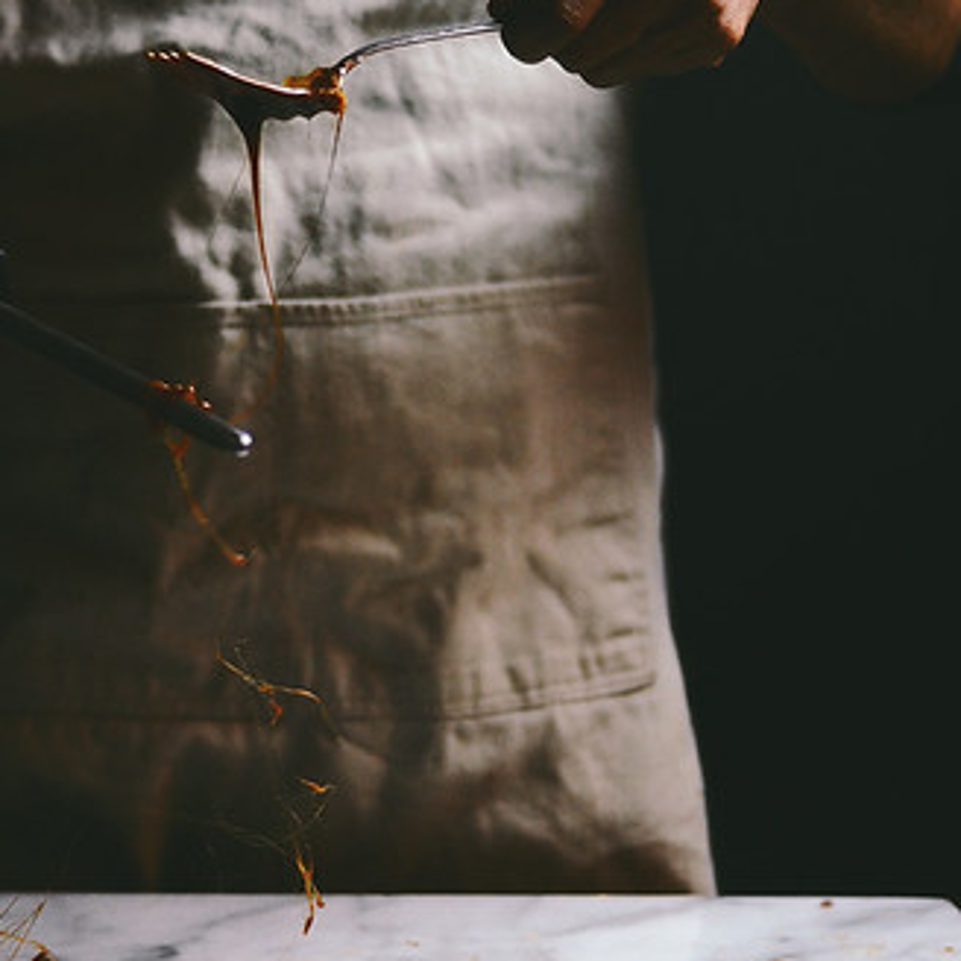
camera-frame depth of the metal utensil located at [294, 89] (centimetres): 116.2
